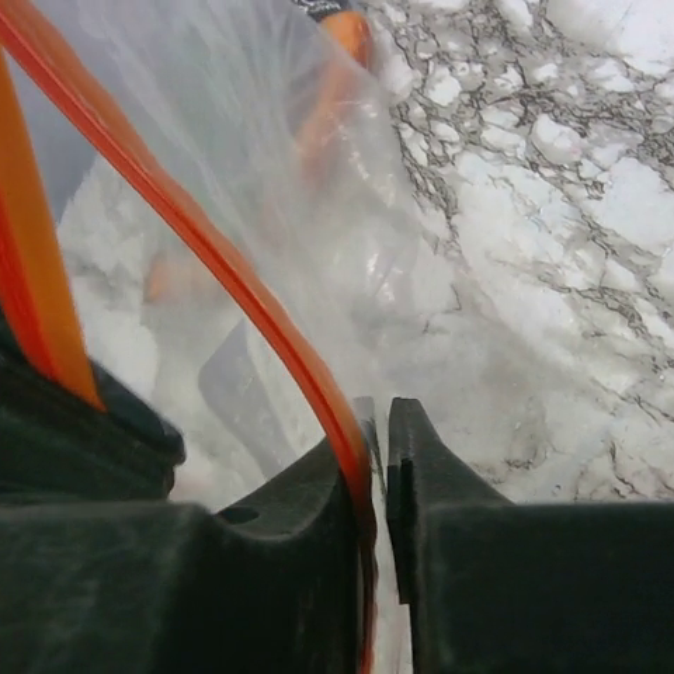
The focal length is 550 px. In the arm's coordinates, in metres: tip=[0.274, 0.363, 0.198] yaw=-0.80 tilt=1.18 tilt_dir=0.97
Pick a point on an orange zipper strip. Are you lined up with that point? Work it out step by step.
Orange zipper strip: pixel (2, 225)
Spot straight below the gripper: (532, 445)
Gap right in the picture ≈ -0.020 m
Gap up in the picture ≈ 0.018 m
Picture right, in the arm's axes = (cos(yaw), sin(yaw)) = (cos(-0.80), sin(-0.80)) = (0.697, -0.717)
Picture up, in the arm's axes = (-sin(yaw), cos(yaw)) = (0.717, 0.697)
Move = gap right × picture right + gap up × picture up = -0.020 × (0.697, -0.717) + 0.018 × (0.717, 0.697) = (-0.001, 0.027) m
New position = tip + move = (0.274, 0.363) + (-0.001, 0.027) = (0.273, 0.390) m
Length of the move = √((-0.001)² + 0.027²) = 0.027 m
Lined up (within 0.02 m)? 0.027 ≥ 0.02, so no
